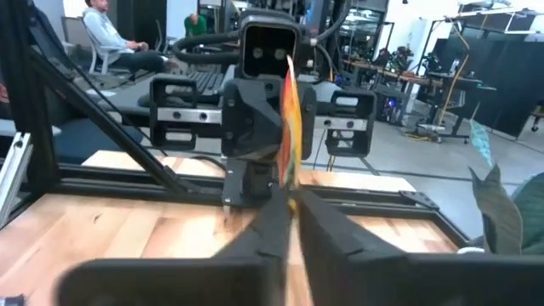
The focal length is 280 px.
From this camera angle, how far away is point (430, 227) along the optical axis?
1.750ft

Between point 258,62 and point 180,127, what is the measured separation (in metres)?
0.086

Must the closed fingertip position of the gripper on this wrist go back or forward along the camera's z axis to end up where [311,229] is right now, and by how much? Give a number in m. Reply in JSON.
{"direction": "back", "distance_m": 0.024}

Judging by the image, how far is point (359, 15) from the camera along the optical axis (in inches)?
180.65

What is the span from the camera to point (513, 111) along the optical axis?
4.389 meters

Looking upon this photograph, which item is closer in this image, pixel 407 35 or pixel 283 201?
pixel 283 201

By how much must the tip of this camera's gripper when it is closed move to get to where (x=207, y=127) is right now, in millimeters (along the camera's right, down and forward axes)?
(-62, -41, 119)

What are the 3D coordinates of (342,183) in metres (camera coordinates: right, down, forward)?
(0.167, 0.065, 0.631)

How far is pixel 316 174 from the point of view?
2.164ft

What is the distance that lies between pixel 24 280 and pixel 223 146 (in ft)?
1.013

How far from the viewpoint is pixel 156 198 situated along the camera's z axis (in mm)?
485

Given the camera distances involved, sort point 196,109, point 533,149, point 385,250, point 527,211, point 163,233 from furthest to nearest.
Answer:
1. point 533,149
2. point 163,233
3. point 527,211
4. point 196,109
5. point 385,250

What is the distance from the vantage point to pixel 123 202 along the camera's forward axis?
0.470 m

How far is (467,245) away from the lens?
469mm

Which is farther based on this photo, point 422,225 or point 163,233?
point 422,225

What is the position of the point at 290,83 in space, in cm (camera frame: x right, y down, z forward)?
(1.0, -3.4, 13.3)

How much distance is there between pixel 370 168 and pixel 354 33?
111.84 inches

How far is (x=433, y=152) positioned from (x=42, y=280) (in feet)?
13.868

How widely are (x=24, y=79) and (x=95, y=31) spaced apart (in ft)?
12.256

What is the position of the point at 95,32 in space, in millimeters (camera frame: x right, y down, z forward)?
(-2137, -1495, 3346)

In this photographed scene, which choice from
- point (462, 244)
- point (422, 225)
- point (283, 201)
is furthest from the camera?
point (422, 225)

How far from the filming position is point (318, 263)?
0.262ft

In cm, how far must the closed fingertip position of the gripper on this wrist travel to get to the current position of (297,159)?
1.7

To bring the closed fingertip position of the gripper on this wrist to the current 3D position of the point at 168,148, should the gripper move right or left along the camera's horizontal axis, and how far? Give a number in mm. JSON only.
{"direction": "left", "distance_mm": 93}

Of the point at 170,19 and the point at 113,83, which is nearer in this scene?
the point at 113,83

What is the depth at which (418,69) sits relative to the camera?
4.493m

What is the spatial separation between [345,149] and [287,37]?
109mm
